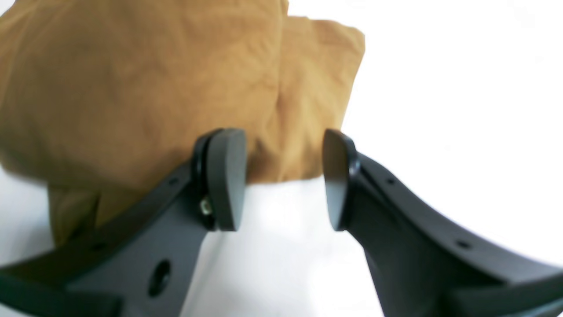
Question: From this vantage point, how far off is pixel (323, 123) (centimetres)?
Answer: 17.6

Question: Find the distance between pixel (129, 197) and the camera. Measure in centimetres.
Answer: 14.1

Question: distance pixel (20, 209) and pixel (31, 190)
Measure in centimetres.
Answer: 1.5

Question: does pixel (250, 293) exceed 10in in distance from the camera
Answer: no

